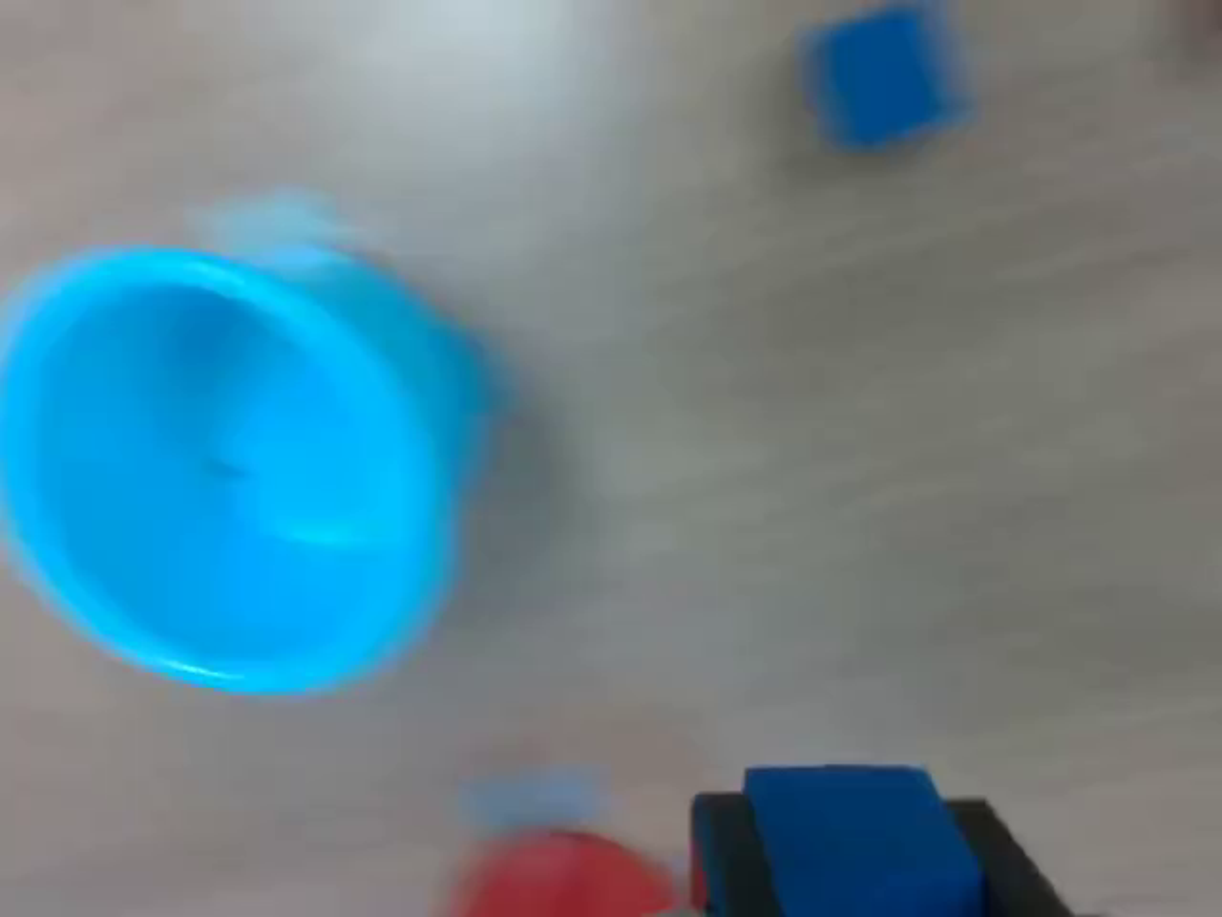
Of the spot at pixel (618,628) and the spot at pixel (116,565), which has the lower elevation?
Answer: The spot at pixel (618,628)
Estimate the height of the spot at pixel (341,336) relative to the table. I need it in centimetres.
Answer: About 8 cm
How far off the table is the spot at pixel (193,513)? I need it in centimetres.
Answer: About 4 cm
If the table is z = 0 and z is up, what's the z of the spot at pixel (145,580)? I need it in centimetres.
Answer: About 7 cm
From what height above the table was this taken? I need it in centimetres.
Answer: About 30 cm
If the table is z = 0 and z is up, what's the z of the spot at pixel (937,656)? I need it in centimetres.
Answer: About 0 cm
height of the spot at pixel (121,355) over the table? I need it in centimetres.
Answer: About 5 cm
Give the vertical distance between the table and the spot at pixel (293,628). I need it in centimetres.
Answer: About 5 cm
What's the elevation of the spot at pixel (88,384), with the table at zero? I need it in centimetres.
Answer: About 6 cm
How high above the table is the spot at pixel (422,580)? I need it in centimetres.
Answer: About 7 cm
